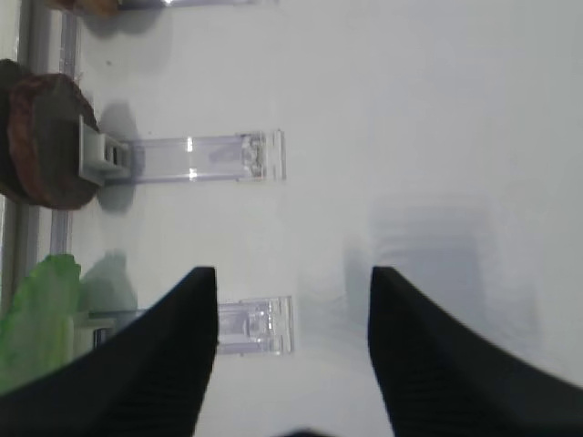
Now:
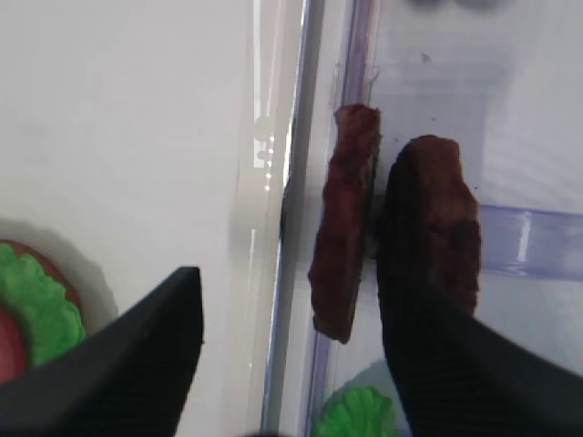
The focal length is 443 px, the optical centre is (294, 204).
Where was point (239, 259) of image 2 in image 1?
out of view
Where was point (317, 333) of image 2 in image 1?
[55, 245]
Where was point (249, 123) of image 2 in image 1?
hidden
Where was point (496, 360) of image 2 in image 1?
on the gripper
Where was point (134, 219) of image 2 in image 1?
out of view
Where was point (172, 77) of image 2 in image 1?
out of view
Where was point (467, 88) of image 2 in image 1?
[135, 78]
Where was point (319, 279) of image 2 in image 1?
out of view
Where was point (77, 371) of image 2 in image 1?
on the gripper
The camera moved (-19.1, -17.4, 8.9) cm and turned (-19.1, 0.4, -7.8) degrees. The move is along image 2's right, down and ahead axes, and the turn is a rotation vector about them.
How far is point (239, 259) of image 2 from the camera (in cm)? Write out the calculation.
Same point in image 1: out of view, so can't triangulate
Depth ≈ 22.9 cm
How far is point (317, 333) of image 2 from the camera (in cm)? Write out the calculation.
Same point in image 1: (55, 245)
Lens distortion: small
With the camera's turn undone = (55, 245) rotated by (19.1, -0.4, 7.8) degrees = (49, 60)
Parallax in y = 60 - 333 = -273 px
Pixels from centre = 60 - 204 = -144 px
Depth = (focal length · move down - pixels from centre · move ahead) / parallax = (443 · (-17.4) - (-144) · 8.9) / (-273) = (-7708.2 - (-1281.6)) / (-273) = -6426.6 / (-273) = 23.5 cm
